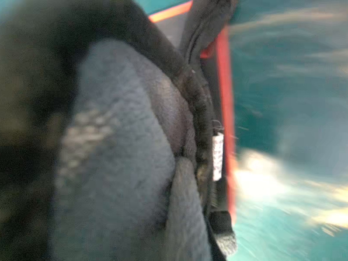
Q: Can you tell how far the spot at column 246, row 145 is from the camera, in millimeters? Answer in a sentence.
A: Looking through the camera, the spot at column 246, row 145 is about 94 mm away.
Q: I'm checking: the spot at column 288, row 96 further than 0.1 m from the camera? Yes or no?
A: no
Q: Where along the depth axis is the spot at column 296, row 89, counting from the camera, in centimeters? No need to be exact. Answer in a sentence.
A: The spot at column 296, row 89 lies at roughly 7 cm from the camera.
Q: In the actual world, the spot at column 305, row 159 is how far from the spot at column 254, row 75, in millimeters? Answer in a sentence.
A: A straight line from the spot at column 305, row 159 to the spot at column 254, row 75 would be 55 mm long.
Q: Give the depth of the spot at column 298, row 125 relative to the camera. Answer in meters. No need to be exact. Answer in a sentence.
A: The z-distance from the camera to the spot at column 298, row 125 is 0.08 m.
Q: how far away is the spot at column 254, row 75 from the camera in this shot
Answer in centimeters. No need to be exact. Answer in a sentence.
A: The spot at column 254, row 75 appears at a camera distance of 8 cm.
